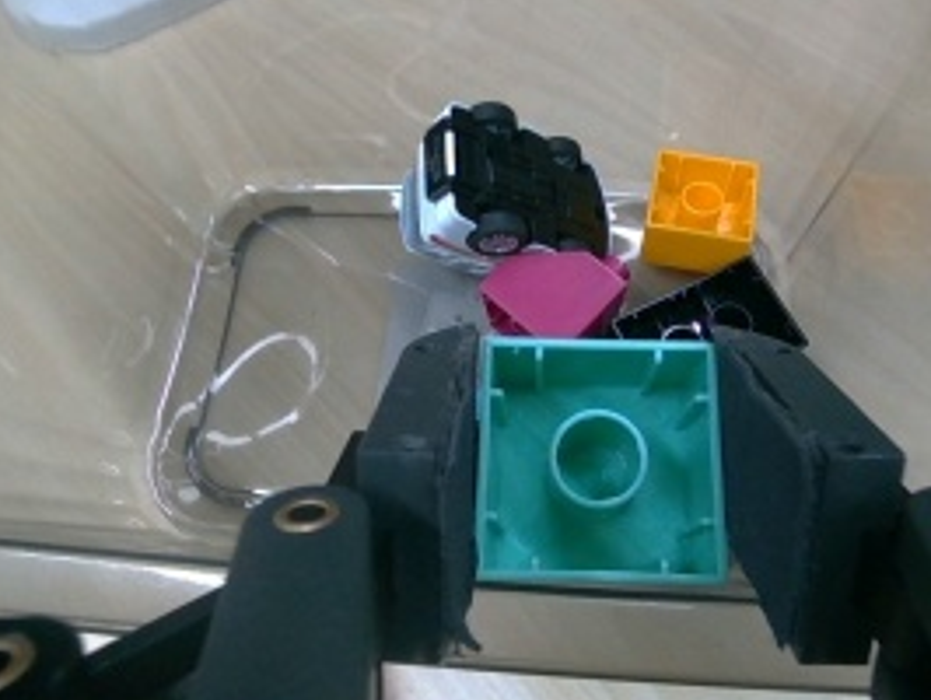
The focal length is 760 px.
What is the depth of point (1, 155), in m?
0.29
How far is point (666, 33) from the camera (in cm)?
29.1
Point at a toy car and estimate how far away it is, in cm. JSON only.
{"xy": [502, 194], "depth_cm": 21.3}
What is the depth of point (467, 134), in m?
0.21
